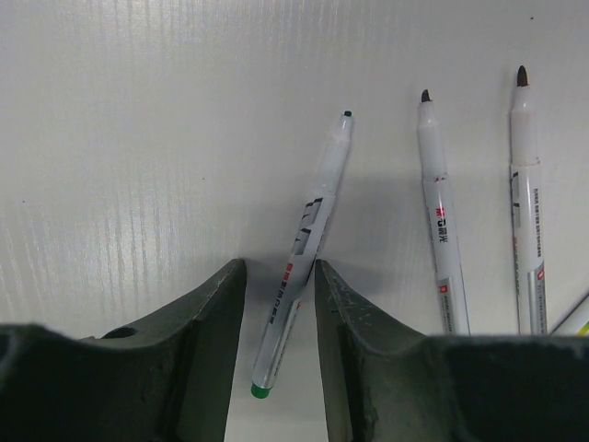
(1) What's the range from the camera to the green-ended pen, in m? Digits only.
Solution: 0.150
